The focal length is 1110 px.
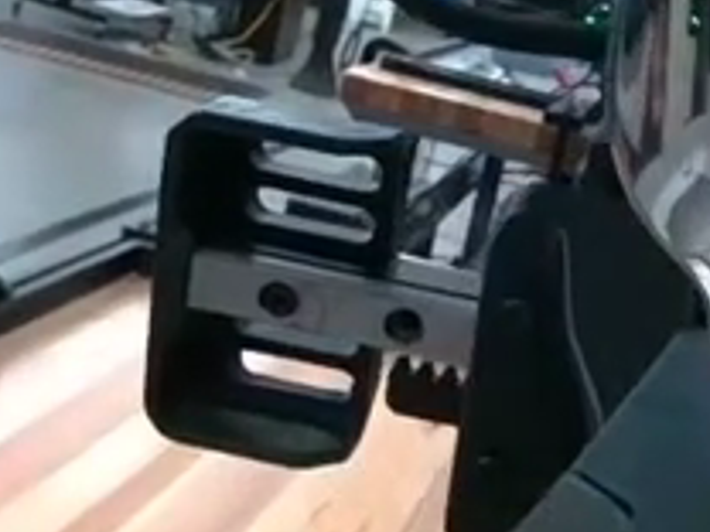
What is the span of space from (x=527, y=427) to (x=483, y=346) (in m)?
0.014

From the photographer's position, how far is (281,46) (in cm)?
566.3

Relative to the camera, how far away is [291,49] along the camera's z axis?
5655 millimetres

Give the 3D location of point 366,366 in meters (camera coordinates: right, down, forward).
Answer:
(0.003, 0.017, 0.194)

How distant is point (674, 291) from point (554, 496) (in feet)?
0.297

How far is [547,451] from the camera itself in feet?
0.524

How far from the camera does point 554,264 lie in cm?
15.9

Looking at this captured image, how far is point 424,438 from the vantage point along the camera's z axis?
0.606 m

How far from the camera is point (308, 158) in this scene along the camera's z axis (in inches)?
7.56

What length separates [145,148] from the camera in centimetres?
435.6

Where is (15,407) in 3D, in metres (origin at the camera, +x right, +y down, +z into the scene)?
(-0.152, 0.065, 0.579)

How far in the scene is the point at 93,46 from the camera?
566.3 centimetres

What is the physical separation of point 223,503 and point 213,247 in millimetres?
348

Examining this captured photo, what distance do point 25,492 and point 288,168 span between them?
0.360 m

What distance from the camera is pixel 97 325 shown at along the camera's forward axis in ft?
2.231

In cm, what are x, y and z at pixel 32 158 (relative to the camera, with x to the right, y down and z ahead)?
(-102.6, -36.5, 403.0)
